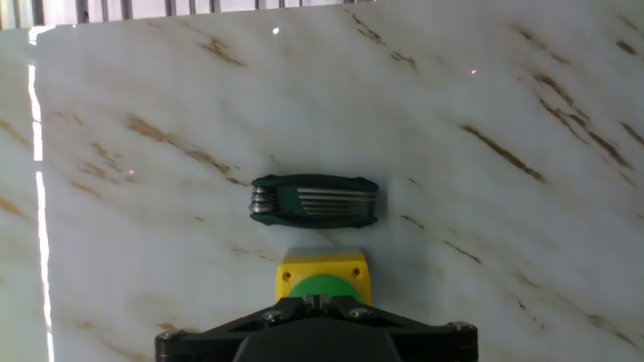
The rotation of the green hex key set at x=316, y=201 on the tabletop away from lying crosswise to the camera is 0°.
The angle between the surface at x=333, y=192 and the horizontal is 1°.
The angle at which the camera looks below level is 87°.
